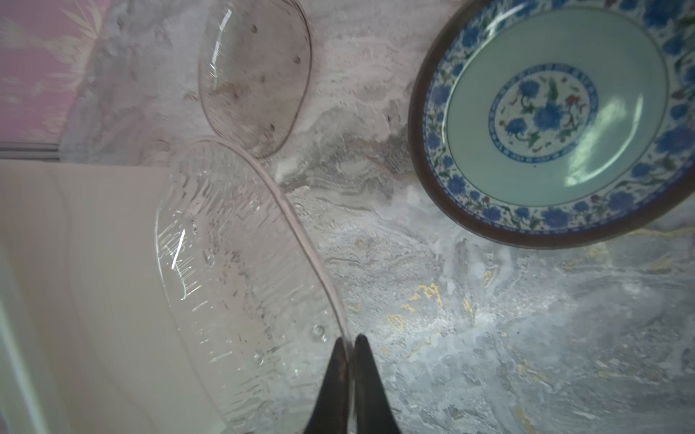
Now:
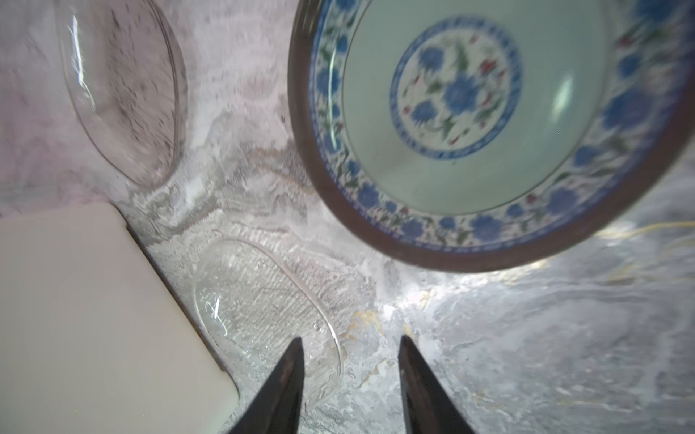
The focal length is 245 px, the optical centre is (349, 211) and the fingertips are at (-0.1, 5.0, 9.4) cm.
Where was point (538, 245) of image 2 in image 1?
[599, 231]
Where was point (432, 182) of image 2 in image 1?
[513, 179]
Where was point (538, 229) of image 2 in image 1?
[600, 220]
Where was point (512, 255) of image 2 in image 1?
[577, 238]
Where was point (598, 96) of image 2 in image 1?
[655, 129]
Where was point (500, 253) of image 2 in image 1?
[567, 236]
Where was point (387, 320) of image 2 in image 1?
[449, 294]
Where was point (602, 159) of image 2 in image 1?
[655, 173]
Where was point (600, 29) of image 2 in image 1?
[660, 85]
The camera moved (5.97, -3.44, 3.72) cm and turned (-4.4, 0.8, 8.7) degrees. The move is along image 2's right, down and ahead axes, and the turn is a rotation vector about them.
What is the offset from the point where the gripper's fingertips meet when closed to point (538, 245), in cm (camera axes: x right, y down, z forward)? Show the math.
In image 1: (599, 231)
Lens distortion: small
With the camera's turn undone = (599, 231) rotated by (4.4, -0.8, -8.7) degrees = (591, 175)
Shift in y = 175 - 245 = -70 px
Pixels from centre = 175 - 211 = -36 px
Depth = (focal length * move down - pixels from centre * move ahead) / shift = (245 * (-3.44) - (-36) * 3.72) / (-70) = (-842.8 - (-133.92)) / (-70) = -708.88 / (-70) = 10.1 cm
Right of the camera = (x - centre x) * depth / focal length = (538 - 349) * 10.1 / 245 = 7.8 cm
Down from the camera = (y - centre y) * depth / focal length = (245 - 211) * 10.1 / 245 = 1.4 cm
Offset = (right, down, depth) - fingertips = (7.8, 1.4, 10.1) - (-0.1, 5.0, 9.4) = (7.9, -3.6, 0.7) cm
Between the fingers? no
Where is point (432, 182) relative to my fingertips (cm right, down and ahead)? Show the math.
In image 1: (513, 179)
Lens distortion: small
With the camera's turn undone = (513, 179) rotated by (4.4, -0.8, -8.7) degrees = (503, 136)
Shift in x = 503 - 432 = 71 px
Pixels from centre = 503 - 349 = 154 px
Depth = (focal length * move right - pixels from centre * move ahead) / shift = (245 * 5.97 - 154 * 3.72) / 71 = (1462.65 - 572.88) / 71 = 889.77 / 71 = 12.5 cm
Right of the camera = (x - centre x) * depth / focal length = (432 - 349) * 12.5 / 245 = 4.2 cm
Down from the camera = (y - centre y) * depth / focal length = (182 - 211) * 12.5 / 245 = -1.5 cm
Offset = (right, down, depth) - fingertips = (4.2, -1.5, 12.5) - (-0.1, 5.0, 9.4) = (4.3, -6.5, 3.1) cm
Between the fingers? no
